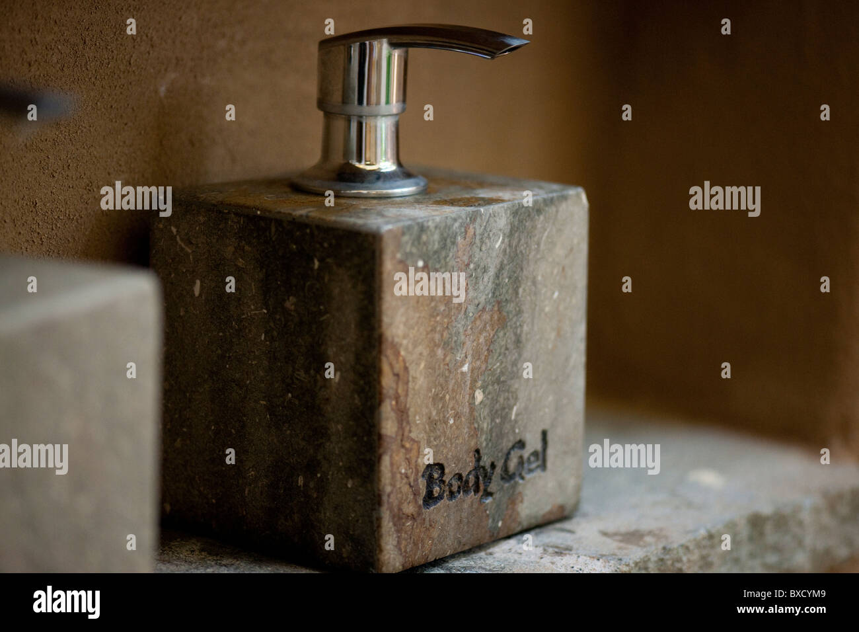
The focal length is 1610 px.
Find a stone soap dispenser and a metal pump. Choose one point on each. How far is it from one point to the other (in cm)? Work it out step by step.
Stone soap dispenser: at (374, 338), depth: about 39.5 cm
Metal pump: at (378, 105), depth: about 42.9 cm
Difference across the image: about 6.2 cm
Depth difference = 42.9 - 39.5 = 3.4 cm
Straight-line distance = sqrt(difference across the image^2 + depth difference^2) = sqrt(6.2^2 + 3.4^2) = 7.1 cm
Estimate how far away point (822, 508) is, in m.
0.541
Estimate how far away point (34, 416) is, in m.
0.305
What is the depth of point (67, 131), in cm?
42.0
